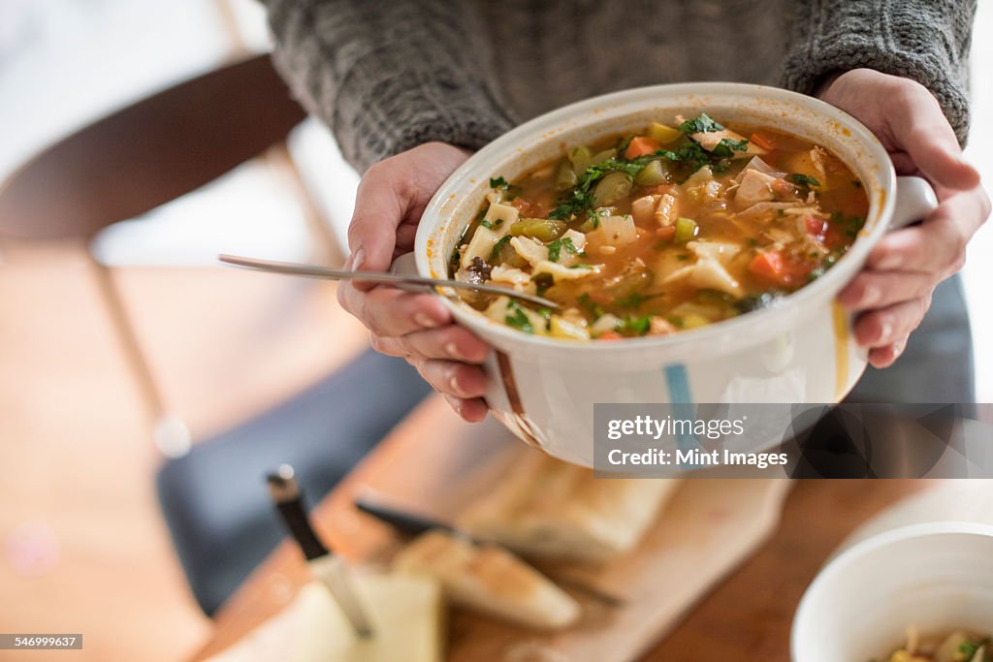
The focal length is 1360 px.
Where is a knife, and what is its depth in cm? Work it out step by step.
Location: (429, 524)
Edges: (356, 500), (624, 604)
Span in the image = sqrt((624 - 356)^2 + (604 - 500)^2) = 287 px
True span ≈ 19.5 cm
Distance = focal length * true span / span in the image = 1360 * 19.5 / 287 = 92.4 cm
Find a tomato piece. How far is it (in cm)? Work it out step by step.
Location: (780, 267)
Edges: (749, 263), (810, 274)
Span in the image = sqrt((810 - 749)^2 + (274 - 263)^2) = 62 px
True span ≈ 3.0 cm
Distance = focal length * true span / span in the image = 1360 * 3.0 / 62 = 65.8 cm
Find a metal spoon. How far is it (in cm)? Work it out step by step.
Location: (378, 279)
Edges: (217, 258), (557, 305)
Span in the image = sqrt((557 - 217)^2 + (305 - 258)^2) = 343 px
True span ≈ 16.6 cm
Distance = focal length * true span / span in the image = 1360 * 16.6 / 343 = 65.8 cm
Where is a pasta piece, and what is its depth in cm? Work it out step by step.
Location: (566, 271)
Edges: (534, 269), (598, 271)
Span in the image = sqrt((598 - 534)^2 + (271 - 269)^2) = 64 px
True span ≈ 3.3 cm
Distance = focal length * true span / span in the image = 1360 * 3.3 / 64 = 70.1 cm
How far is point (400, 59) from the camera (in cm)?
91.3
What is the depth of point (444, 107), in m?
0.868
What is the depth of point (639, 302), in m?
0.670
